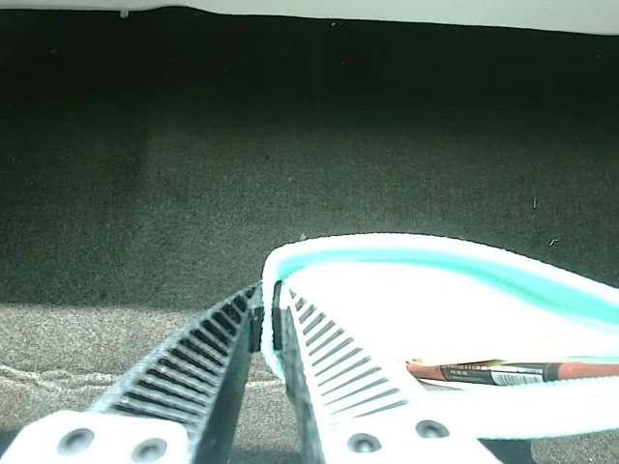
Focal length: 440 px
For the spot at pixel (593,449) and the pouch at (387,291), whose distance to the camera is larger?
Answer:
I think the spot at pixel (593,449).
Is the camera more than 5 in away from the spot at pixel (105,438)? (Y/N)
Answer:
N
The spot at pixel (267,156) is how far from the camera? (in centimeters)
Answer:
About 28.8 cm from the camera.
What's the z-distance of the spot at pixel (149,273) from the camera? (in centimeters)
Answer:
Looks like 27.4 cm.
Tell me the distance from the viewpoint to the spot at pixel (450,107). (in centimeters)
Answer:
Around 29.3 cm.
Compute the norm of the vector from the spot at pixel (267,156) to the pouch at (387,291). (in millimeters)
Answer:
My estimate is 155 mm.
